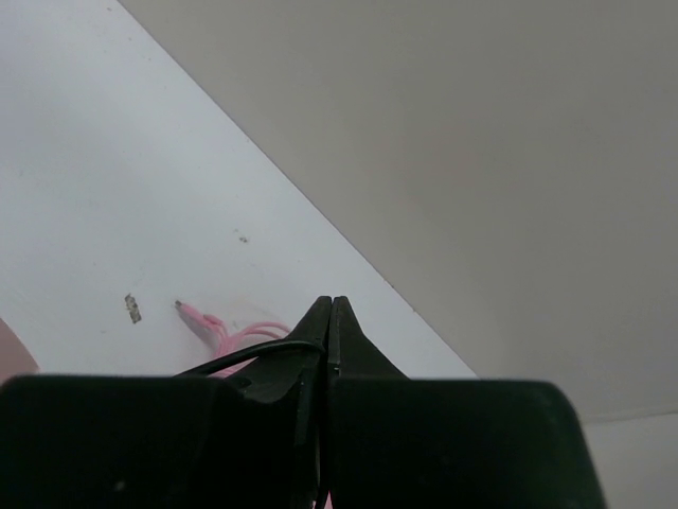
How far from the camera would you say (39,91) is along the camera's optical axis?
0.462 metres

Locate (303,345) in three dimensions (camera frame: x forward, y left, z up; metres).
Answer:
(0.095, 0.010, -0.021)

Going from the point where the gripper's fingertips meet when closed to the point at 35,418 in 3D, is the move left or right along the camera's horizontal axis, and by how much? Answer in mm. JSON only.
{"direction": "left", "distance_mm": 18}

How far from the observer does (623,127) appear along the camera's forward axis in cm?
41.8

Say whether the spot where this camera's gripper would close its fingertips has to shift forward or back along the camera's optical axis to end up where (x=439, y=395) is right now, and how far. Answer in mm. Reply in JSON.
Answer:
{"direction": "back", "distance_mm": 116}

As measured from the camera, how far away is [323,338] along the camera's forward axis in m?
0.100

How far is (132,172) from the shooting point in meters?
0.494

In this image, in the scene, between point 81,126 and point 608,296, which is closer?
point 81,126

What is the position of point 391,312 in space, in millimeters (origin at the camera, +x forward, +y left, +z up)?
(678, -70, -99)

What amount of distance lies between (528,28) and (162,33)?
487mm

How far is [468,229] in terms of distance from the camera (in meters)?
0.571

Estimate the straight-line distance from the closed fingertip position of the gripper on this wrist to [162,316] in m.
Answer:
0.361

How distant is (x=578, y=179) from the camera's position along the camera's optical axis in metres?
0.468

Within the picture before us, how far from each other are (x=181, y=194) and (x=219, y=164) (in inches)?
3.16

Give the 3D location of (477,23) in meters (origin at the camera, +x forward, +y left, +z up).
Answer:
(0.418, -0.131, 0.230)

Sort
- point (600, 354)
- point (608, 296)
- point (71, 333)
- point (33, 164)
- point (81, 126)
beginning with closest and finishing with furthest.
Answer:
1. point (71, 333)
2. point (33, 164)
3. point (81, 126)
4. point (608, 296)
5. point (600, 354)

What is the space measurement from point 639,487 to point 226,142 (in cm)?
76.6

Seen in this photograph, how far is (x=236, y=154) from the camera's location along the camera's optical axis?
1.994ft

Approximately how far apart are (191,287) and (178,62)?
35.0 cm

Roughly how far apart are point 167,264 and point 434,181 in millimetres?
346

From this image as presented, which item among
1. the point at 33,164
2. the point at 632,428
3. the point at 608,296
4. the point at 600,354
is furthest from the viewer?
the point at 632,428

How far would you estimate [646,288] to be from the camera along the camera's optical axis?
513 millimetres

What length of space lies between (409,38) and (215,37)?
27.2cm

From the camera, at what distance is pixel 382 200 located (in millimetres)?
603

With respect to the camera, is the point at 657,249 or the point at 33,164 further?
the point at 657,249

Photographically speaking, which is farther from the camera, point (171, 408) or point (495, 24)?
point (495, 24)

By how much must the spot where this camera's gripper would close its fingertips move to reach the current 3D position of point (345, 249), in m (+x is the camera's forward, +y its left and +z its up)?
(0.520, -0.002, 0.022)
